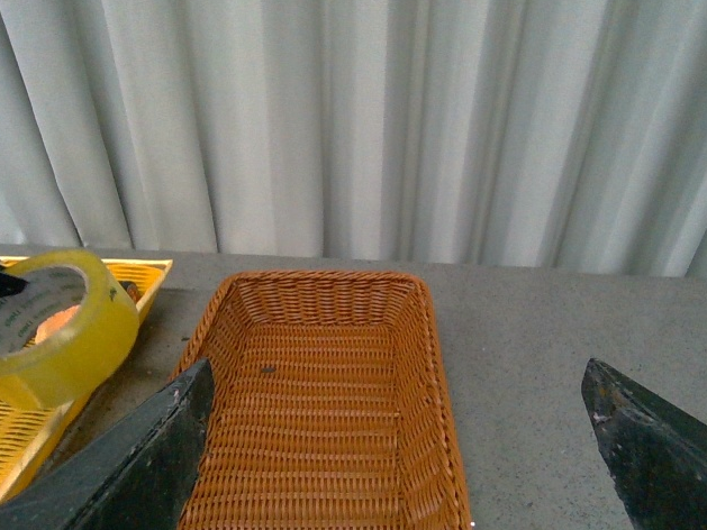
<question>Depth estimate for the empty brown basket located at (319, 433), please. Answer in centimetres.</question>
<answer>approximately 39.8 cm</answer>
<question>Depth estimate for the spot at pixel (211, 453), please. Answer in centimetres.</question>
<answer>approximately 37.8 cm</answer>
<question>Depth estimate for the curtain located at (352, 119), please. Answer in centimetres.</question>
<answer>approximately 61.1 cm</answer>
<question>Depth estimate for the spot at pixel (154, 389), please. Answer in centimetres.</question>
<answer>approximately 46.2 cm</answer>
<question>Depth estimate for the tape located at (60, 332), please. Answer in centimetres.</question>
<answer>approximately 31.1 cm</answer>
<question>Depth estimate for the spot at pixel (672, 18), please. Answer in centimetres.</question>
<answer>approximately 52.4 cm</answer>
